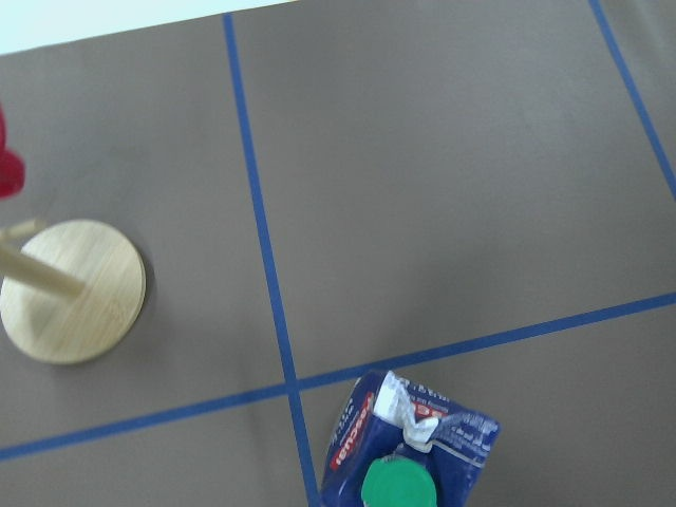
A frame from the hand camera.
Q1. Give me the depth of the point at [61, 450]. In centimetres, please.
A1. 41.4 centimetres

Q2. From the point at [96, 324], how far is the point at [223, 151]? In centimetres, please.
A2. 20.1 centimetres

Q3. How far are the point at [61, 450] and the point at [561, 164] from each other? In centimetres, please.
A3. 52.8 centimetres

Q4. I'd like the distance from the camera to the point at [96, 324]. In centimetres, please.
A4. 43.1 centimetres

